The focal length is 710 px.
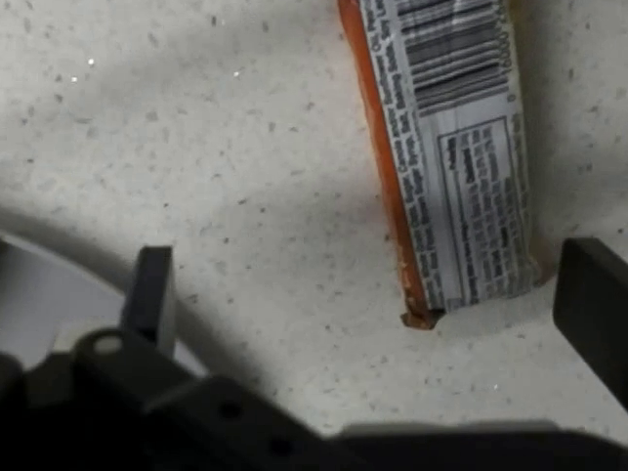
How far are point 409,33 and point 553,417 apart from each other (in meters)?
0.154

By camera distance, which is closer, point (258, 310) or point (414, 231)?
point (414, 231)

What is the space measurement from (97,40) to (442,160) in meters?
0.100

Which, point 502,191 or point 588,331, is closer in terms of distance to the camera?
point 588,331

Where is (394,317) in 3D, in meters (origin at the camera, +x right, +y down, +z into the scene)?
(0.025, 0.026, 0.239)

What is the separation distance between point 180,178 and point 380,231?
2.52 inches

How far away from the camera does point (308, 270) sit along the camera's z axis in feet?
0.752

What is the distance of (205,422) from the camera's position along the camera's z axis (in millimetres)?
88

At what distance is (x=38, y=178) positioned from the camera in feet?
0.685

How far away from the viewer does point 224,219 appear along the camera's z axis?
8.62 inches

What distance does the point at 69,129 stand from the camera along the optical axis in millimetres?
203

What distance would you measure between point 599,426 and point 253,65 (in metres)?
0.174

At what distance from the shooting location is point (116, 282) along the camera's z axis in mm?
227

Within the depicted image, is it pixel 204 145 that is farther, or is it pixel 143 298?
pixel 204 145

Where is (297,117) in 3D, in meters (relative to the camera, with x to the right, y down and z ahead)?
(-0.005, -0.034, 0.206)

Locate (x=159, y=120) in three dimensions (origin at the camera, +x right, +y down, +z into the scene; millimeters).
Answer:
(-45, -34, 203)

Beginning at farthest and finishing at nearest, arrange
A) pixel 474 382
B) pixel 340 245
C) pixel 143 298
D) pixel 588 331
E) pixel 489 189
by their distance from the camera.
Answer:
pixel 474 382 → pixel 340 245 → pixel 489 189 → pixel 588 331 → pixel 143 298

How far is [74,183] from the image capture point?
8.28 inches

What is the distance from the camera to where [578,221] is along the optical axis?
22.7cm

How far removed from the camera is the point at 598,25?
0.657 feet

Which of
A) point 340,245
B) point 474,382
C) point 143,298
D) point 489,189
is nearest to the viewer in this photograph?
point 143,298

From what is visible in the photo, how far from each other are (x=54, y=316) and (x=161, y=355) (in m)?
0.132
